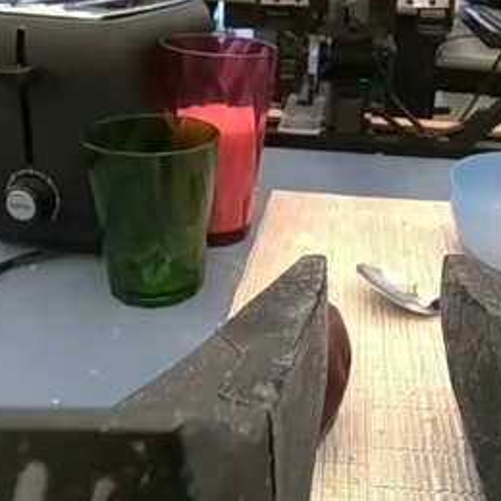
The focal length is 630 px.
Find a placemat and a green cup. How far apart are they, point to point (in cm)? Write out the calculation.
Placemat: pixel (395, 473), depth ≈ 29.6 cm
Green cup: pixel (143, 222), depth ≈ 38.6 cm
Gap in the image plane ≈ 18.6 cm
Depth gap = 38.6 - 29.6 = 9.0 cm
Total distance = sqrt(gap in the image plane^2 + depth gap^2) = sqrt(18.6^2 + 9.0^2) = 20.7 cm
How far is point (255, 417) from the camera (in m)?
0.057
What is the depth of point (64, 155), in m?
0.433
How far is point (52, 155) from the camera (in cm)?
43.3
